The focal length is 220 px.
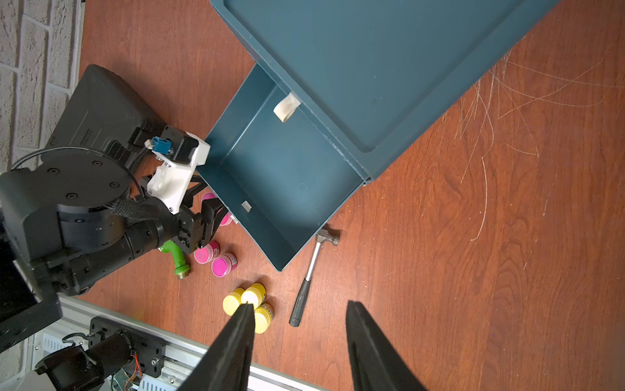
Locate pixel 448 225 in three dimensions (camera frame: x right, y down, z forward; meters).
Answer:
(0.219, 0.047, 0.326)

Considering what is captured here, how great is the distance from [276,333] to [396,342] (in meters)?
0.202

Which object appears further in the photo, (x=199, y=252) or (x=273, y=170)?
(x=199, y=252)

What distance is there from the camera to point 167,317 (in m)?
0.454

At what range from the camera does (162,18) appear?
1.479 ft

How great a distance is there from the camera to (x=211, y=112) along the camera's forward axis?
0.425 metres

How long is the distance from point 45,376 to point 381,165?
0.568 m

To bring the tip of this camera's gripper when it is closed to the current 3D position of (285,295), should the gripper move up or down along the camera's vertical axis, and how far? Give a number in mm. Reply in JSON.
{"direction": "down", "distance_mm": 122}

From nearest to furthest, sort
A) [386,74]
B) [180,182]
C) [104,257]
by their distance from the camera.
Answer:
[386,74] → [104,257] → [180,182]

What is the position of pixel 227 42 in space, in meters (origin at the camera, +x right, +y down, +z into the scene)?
(-0.141, -0.265, 0.417)

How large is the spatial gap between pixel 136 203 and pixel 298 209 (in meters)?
0.199

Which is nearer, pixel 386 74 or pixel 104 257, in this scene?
pixel 386 74

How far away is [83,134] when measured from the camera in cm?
43.1

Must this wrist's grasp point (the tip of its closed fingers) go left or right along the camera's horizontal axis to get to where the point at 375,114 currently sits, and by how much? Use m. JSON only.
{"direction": "right", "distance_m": 0.048}

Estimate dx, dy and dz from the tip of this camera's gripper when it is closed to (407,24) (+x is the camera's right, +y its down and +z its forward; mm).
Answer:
(67, -151, 45)

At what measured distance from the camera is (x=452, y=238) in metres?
0.325

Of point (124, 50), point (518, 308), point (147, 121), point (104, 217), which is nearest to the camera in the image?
point (104, 217)

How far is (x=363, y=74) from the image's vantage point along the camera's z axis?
0.147 metres

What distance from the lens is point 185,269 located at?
1.385 feet

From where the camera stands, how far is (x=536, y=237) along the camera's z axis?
0.299m

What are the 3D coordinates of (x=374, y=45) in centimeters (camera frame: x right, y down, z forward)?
(4.9, -9.0, 14.5)

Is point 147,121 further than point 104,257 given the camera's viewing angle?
Yes

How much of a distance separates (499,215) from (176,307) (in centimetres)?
58.4

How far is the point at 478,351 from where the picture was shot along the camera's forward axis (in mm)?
318

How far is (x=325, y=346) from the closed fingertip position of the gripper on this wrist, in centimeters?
34.2

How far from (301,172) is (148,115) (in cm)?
32.1

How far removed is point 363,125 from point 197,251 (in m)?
0.368
